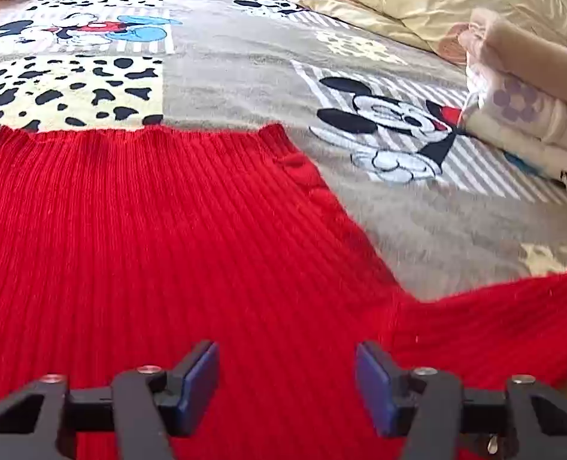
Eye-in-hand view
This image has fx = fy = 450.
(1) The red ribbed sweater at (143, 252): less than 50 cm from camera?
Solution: Yep
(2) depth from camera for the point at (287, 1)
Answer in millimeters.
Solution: 964 mm
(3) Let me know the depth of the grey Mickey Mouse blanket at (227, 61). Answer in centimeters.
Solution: 56.4 cm
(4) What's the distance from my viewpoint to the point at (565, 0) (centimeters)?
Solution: 84.7 cm
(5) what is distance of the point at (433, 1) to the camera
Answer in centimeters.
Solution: 79.0 cm
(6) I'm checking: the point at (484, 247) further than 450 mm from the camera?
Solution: Nope
